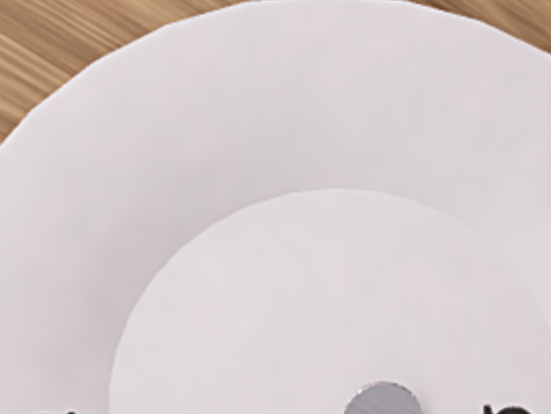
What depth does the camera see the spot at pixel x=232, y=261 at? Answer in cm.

22.5

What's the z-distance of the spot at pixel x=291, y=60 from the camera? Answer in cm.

21.0

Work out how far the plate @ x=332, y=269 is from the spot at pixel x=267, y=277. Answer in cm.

1.9

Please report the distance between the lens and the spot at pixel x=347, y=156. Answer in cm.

21.7

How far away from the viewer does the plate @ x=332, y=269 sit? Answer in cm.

22.3

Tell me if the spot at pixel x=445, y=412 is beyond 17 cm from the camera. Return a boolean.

true

